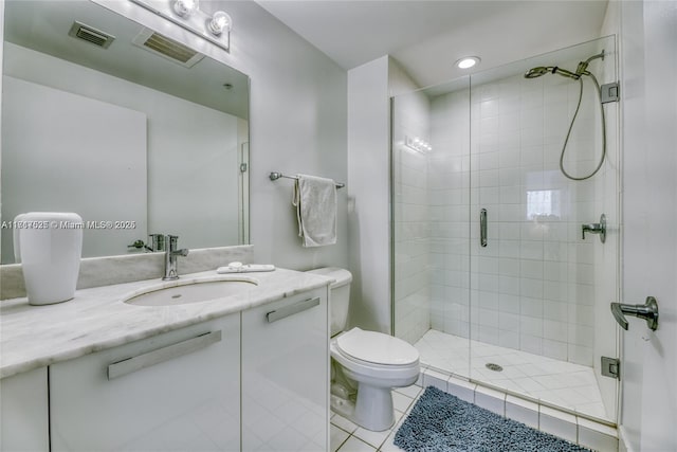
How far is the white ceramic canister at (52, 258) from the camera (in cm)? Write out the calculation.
Opposite edges: (48, 212), (48, 304)
Actual size ≈ 25.0 cm
Apparent size = 304 - 212 = 92 px
Focal length ≈ 280 px
Distance from the camera = focal length · actual size / apparent size = 280 · 25.0 / 92 = 76.1 cm
